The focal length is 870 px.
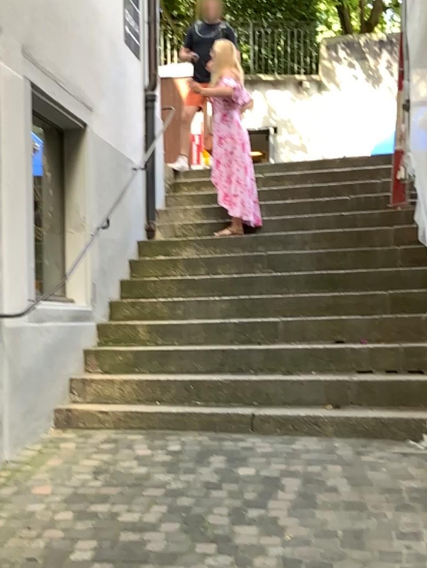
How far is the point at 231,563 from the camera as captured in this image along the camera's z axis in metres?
3.16

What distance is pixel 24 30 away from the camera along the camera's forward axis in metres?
4.87

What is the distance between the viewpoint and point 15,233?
188 inches

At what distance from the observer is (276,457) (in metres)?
4.40
